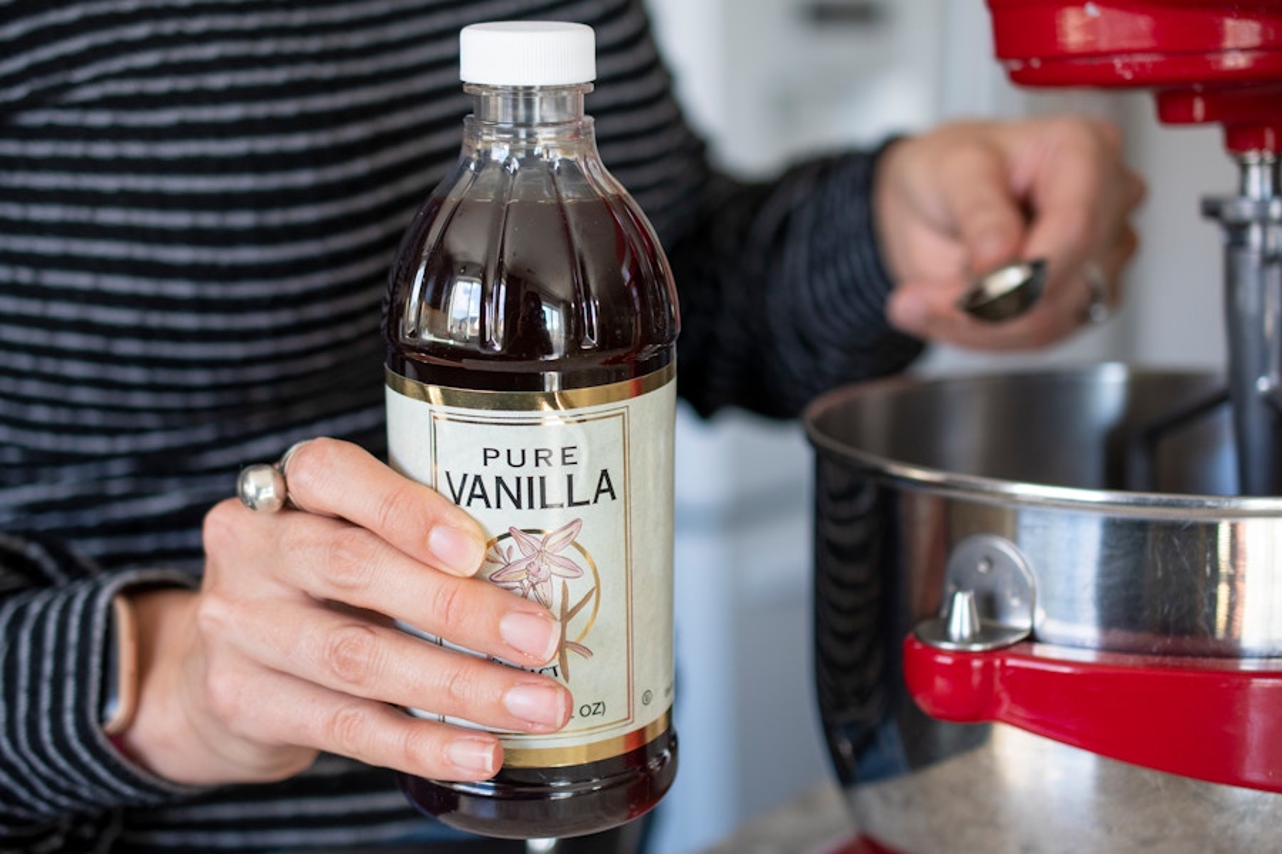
gripper aperture needed for the bottle label? Give it in millimetres. The width across the bottle label works out to 69mm.
Would a 50mm slot accommodate the vanilla extract bottle near (550,426) widthwise? True or false? false
How much does the white bottle cap measure along its longest side? Give it in millimetres. The object referred to as the white bottle cap is roughly 31mm long.
which is deeper the bottle label or the metal measuring spoon In this photo, of the bottle label and the metal measuring spoon, the more distant one is the metal measuring spoon.
The vanilla extract bottle near (550,426) — real length? Give it in millimetres. In real life, the vanilla extract bottle near (550,426) is about 192mm long.
